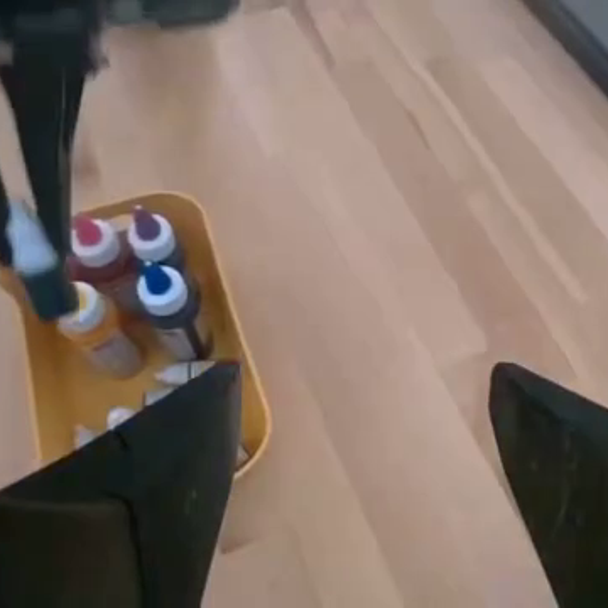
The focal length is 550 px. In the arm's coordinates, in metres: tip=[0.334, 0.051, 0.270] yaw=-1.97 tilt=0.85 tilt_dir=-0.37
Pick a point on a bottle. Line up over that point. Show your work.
Bottle: at (92, 330)
Going straight down, the gripper lands at: (352, 536)
Offset right in the image ≈ -0.156 m
Offset up in the image ≈ 0.108 m
Image right, in the arm's axes = (cos(yaw), sin(yaw)) = (cos(-1.97), sin(-1.97)) = (-0.389, -0.921)
Image up, in the arm's axes = (-sin(yaw), cos(yaw)) = (0.921, -0.389)
Move = offset right × image right + offset up × image up = -0.156 × (-0.389, -0.921) + 0.108 × (0.921, -0.389) = (0.160, 0.102) m
Target = tip + move = (0.334, 0.051) + (0.160, 0.102) = (0.494, 0.153) m
Length of the move = √(0.160² + 0.102²) = 0.190 m
Lined up already (within 0.02 m)? 0.190 ≥ 0.02, so no
